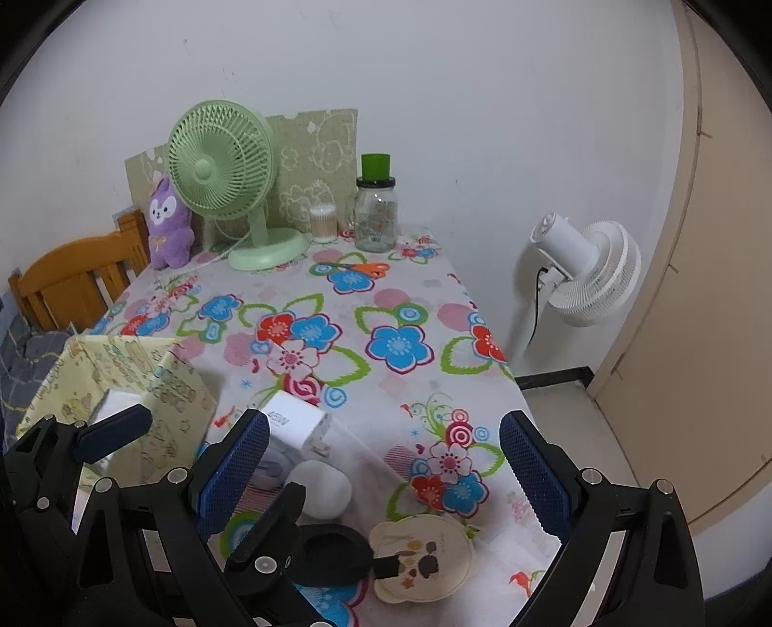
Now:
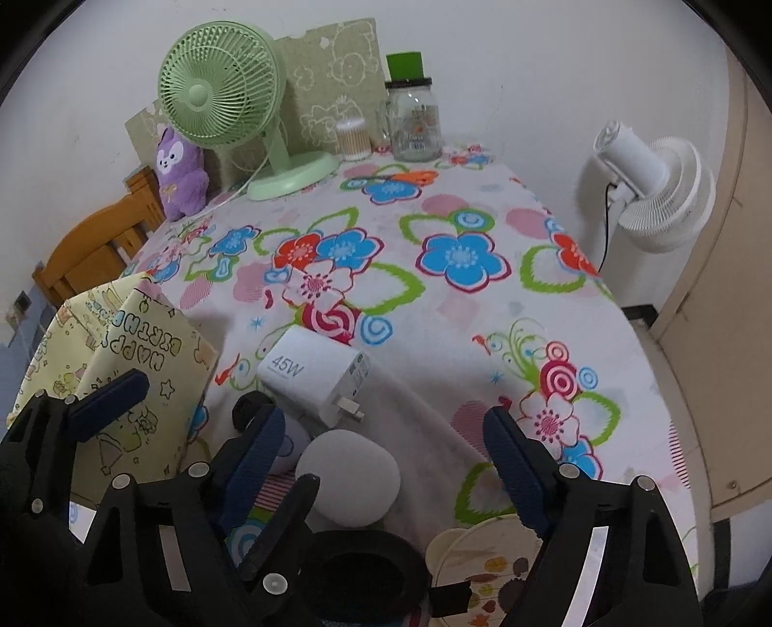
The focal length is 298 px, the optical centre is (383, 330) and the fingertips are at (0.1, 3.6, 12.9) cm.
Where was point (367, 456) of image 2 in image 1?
[331, 476]
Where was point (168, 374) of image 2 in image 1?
[187, 415]
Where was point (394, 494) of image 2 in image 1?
[348, 501]
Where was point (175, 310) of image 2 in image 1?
[194, 369]
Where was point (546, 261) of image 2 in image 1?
[463, 349]
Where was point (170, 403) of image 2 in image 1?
[187, 436]
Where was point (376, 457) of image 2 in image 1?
[336, 477]
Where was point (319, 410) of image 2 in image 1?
[299, 448]
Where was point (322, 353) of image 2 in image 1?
[301, 411]
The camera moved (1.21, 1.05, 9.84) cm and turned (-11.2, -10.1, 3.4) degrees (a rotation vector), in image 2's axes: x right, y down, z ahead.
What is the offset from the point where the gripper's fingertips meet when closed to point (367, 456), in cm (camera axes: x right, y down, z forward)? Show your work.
In image 1: (331, 476)
Lens distortion: too large to triangulate
Depth by eye ≈ 13.9 cm
Right of the camera ≈ -0.8 cm
Down from the camera ≈ 6.3 cm
From the fingertips = (right, down, depth) − fingertips = (-0.8, 6.3, 13.9) − (0.1, 3.6, 12.9) = (-0.9, 2.7, 1.0) cm
Would the fingertips close on that exact spot? no
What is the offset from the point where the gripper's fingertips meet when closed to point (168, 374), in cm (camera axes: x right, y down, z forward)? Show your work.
In image 1: (187, 415)
Lens distortion: noticeable, but triangulation still works here
With the camera's turn undone = (187, 415) rotated by (11.2, 10.1, -3.4) degrees = (263, 358)
Disparity in x = 263 − 168 = 95 px
Pixels from centre = 263 − 383 = -120 px
Depth = (focal length × move right − pixels from centre × move ahead) / disparity = (298 × 1.21 − (-120) × 9.84) / 95 = (360.58 − (-1180.8)) / 95 = 1541.38 / 95 = 16.2 cm
Right of the camera ≈ -14.6 cm
Down from the camera ≈ 3.0 cm
From the fingertips = (right, down, depth) − fingertips = (-14.6, 3.0, 16.2) − (0.1, 3.6, 12.9) = (-14.7, -0.6, 3.3) cm
Would the fingertips close on that exact spot? no
